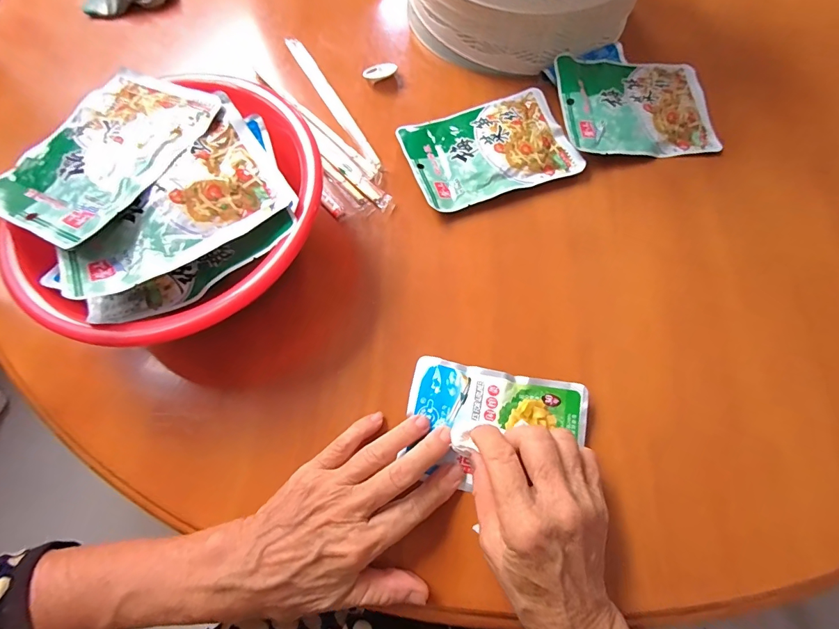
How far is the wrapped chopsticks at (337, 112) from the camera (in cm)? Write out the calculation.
Edge pixels: (288, 38), (379, 175)
Actual span ~ 16.6 cm
Span in pixels = sqrt((379 - 288)**2 + (175 - 38)**2) = 164 px
Focal length ~ 400 px
Distance from the camera = focal length * actual span / span in pixels = 400 * 16.6 / 164 = 40.5 cm
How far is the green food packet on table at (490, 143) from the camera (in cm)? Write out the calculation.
Edge pixels: (412, 172), (561, 127)
Actual span ~ 14.7 cm
Span in pixels = sqrt((561 - 412)**2 + (172 - 127)**2) = 156 px
Distance from the camera = focal length * actual span / span in pixels = 400 * 14.7 / 156 = 37.7 cm
